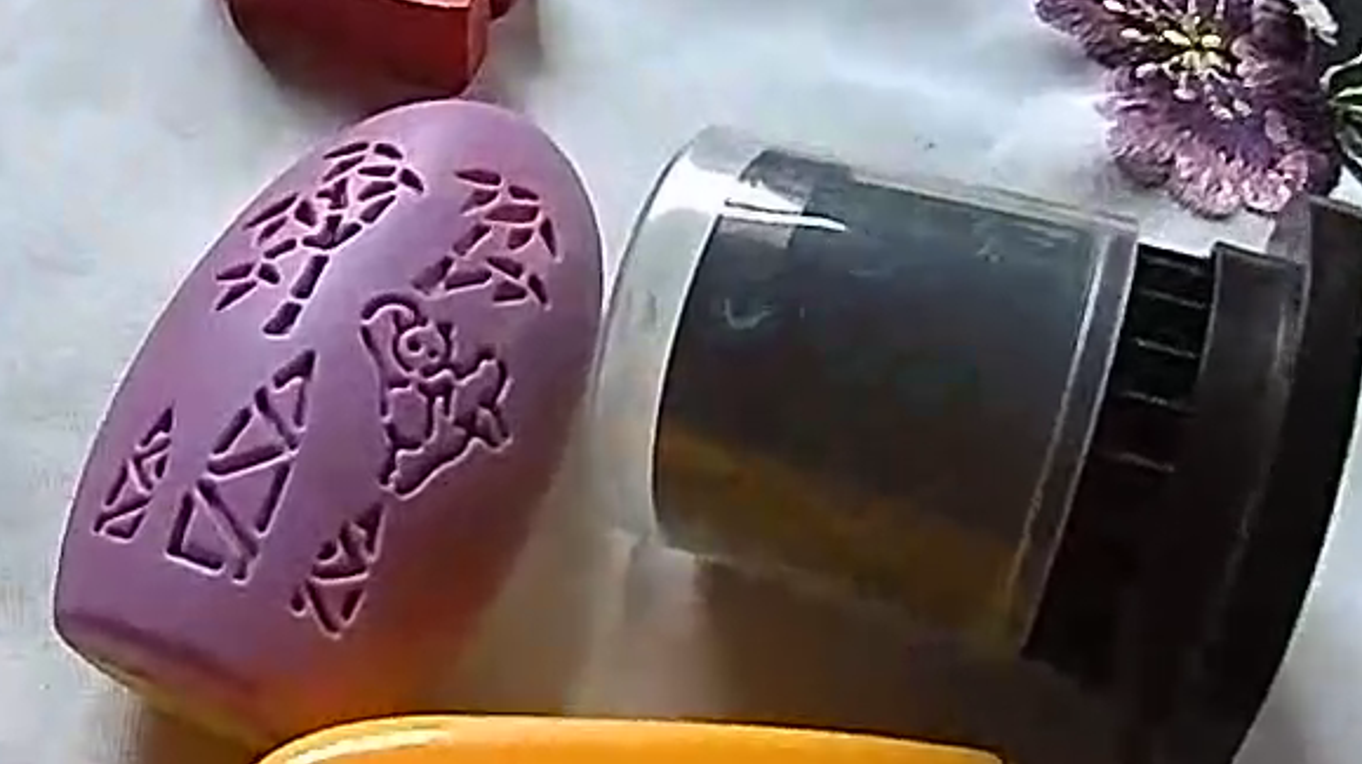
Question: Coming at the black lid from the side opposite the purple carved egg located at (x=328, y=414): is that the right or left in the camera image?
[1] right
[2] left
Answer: 1

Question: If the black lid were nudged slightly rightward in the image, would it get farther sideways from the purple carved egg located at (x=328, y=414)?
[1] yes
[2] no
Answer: 1

